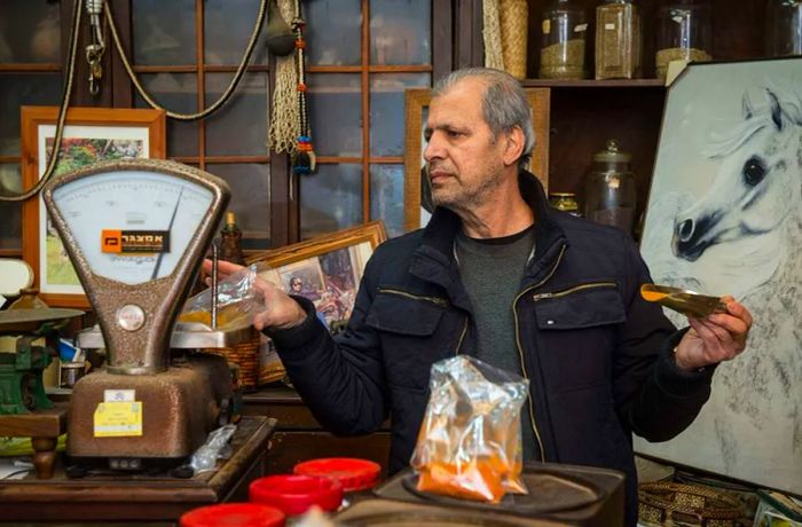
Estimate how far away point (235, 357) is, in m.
2.773
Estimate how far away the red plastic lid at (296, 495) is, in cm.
122.7
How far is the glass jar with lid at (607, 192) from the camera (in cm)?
306.2
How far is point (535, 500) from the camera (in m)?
0.968
